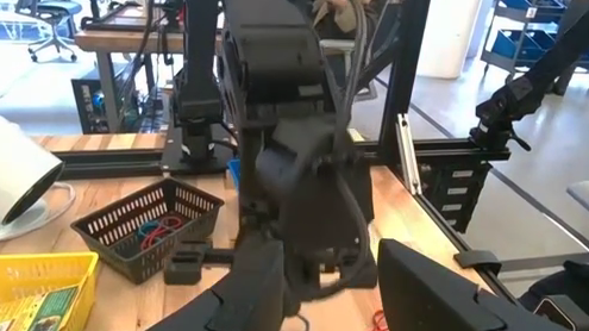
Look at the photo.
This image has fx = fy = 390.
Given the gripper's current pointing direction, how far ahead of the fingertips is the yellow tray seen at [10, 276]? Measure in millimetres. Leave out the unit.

251

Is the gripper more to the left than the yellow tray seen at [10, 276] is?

No

